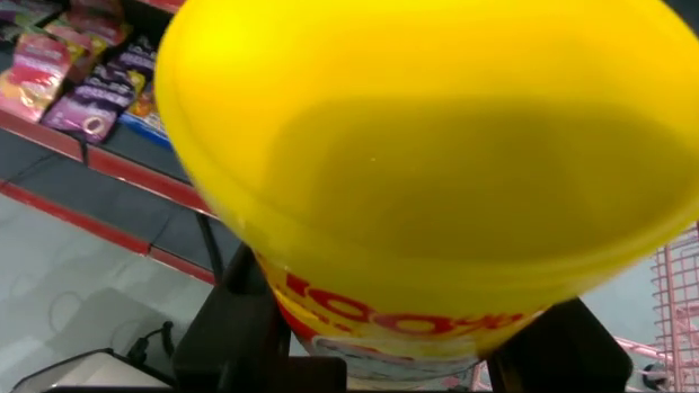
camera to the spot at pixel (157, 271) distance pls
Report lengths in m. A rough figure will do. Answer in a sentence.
The spot at pixel (157, 271) sits about 1.00 meters away.

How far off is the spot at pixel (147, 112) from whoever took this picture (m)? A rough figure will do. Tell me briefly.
Close to 0.63 meters.

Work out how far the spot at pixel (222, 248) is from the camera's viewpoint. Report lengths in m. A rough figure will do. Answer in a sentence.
Its depth is about 0.97 meters.

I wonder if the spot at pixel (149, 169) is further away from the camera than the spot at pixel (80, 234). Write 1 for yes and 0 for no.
0

